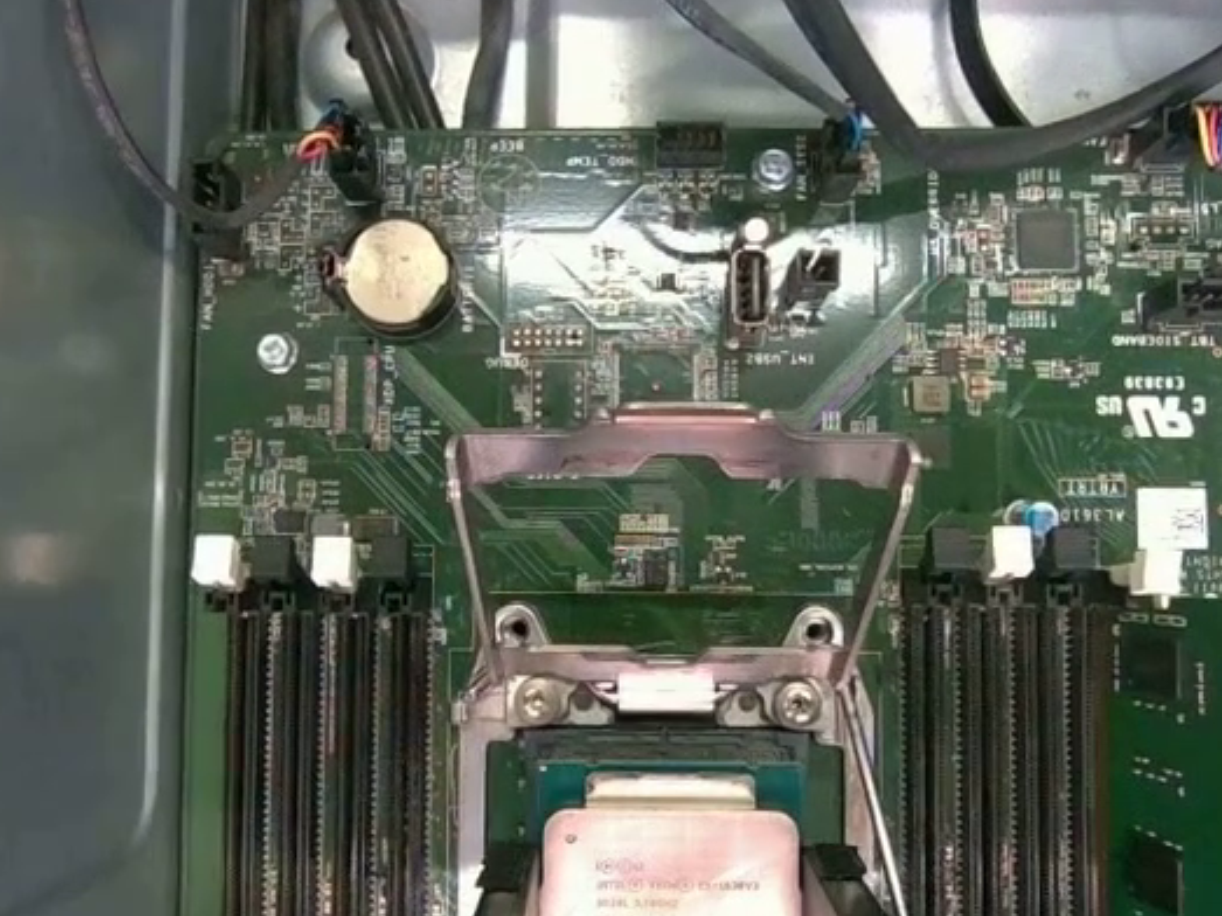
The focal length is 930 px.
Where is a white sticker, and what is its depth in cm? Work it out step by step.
Pixel: (1171, 510)
Endpoints: (1136, 518), (1206, 518)
Apparent size = 1206 − 1136 = 70 px
Physical size ≈ 1.3 cm
Depth = focal length × physical size ÷ apparent size = 930 × 1.3 ÷ 70 = 17.3 cm
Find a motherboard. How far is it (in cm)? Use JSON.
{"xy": [1104, 344], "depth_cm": 17.3}
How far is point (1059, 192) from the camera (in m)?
0.175
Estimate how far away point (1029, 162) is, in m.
0.176
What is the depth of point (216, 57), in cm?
18.5
